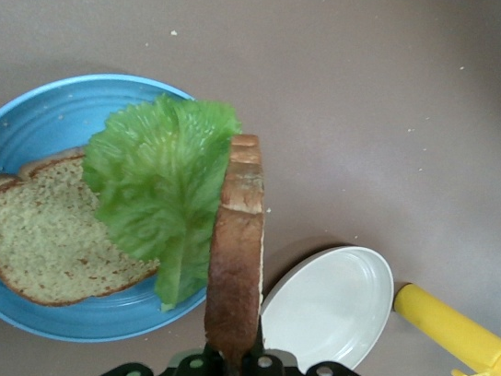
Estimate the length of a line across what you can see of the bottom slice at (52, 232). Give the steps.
Actual size ≈ 10.4 cm
Endpoints: (14, 175), (95, 296)
Apparent size = √((95 − 14)² + (296 − 175)²) = 146 px
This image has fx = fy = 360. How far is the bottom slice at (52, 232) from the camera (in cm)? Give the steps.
Distance from the camera = focal length × actual size ÷ apparent size = 360 × 10.4 ÷ 146 = 25.6 cm
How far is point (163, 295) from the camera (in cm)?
22.6
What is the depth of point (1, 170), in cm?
22.5
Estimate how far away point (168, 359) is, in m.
0.35
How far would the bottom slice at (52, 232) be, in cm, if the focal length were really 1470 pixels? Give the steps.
Distance from the camera = focal length × actual size ÷ apparent size = 1470 × 10.4 ÷ 146 = 104.7 cm
